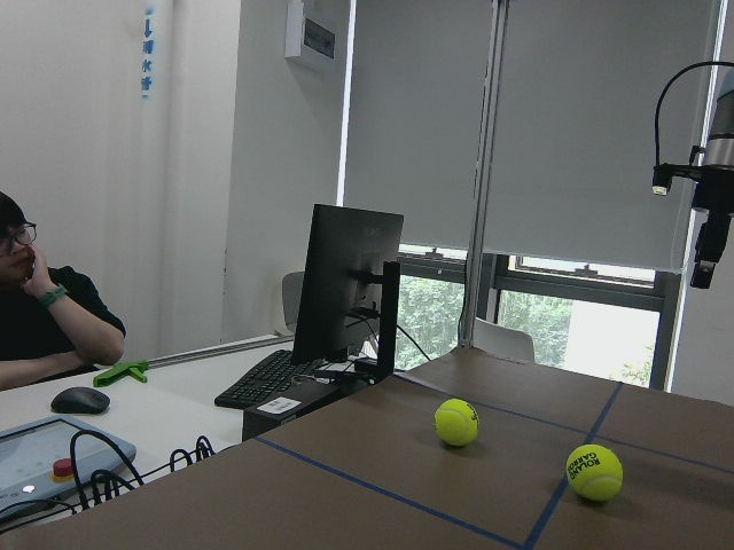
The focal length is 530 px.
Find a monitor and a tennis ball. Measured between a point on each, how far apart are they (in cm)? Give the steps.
Monitor: at (352, 269), depth ≈ 120.3 cm
Tennis ball: at (592, 464), depth ≈ 66.4 cm
Gap in the image plane ≈ 40.2 cm
Depth gap = 120.3 - 66.4 = 53.9 cm
Total distance = sqrt(gap in the image plane^2 + depth gap^2) = sqrt(40.2^2 + 53.9^2) = 67.2 cm
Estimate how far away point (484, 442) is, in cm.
82.8
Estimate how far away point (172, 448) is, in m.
0.943
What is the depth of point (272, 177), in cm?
254.6
